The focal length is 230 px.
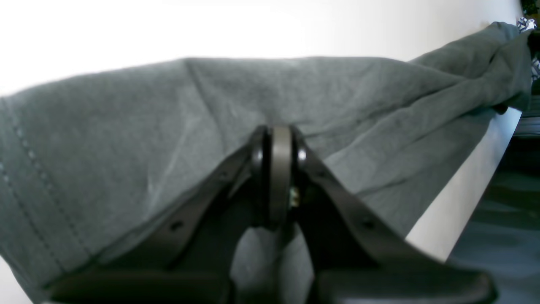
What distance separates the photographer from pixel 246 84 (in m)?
0.108

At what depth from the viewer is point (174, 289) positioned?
0.039m

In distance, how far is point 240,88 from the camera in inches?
4.23

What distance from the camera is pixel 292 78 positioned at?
4.68 inches

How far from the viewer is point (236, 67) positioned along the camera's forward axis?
0.106 m

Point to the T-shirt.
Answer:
(126, 126)
